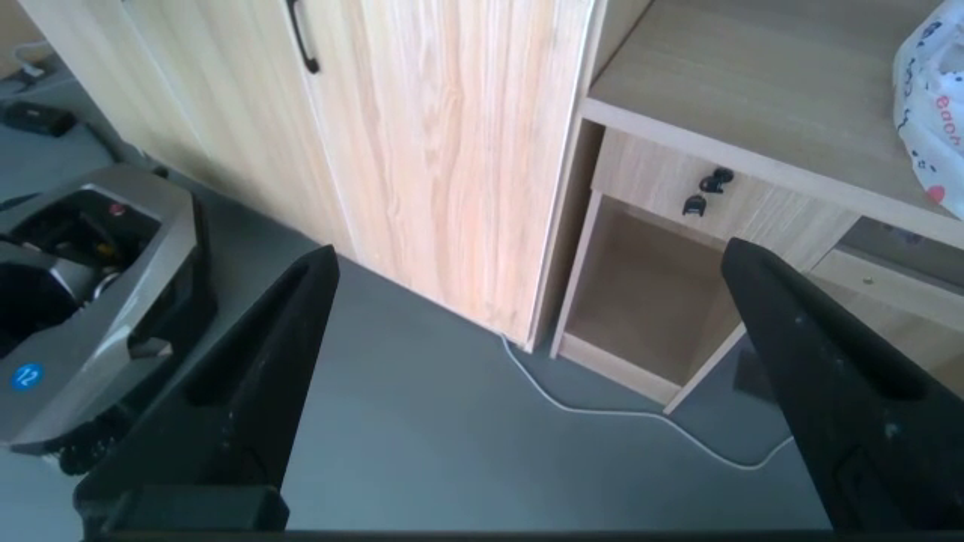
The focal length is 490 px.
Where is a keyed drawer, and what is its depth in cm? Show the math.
Position in the image: (651, 175)
Edge pixels: (598, 160), (835, 243)
Span in pixels = √((835 − 598)² + (243 − 160)²) = 251 px
Actual span ≈ 28.7 cm
Distance from the camera = focal length × actual span ÷ span in pixels = 490 × 28.7 ÷ 251 = 56.0 cm
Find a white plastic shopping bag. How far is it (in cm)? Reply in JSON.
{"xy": [928, 62], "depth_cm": 47.9}
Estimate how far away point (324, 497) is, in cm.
92.2
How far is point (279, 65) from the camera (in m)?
0.76
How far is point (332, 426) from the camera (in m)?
1.00
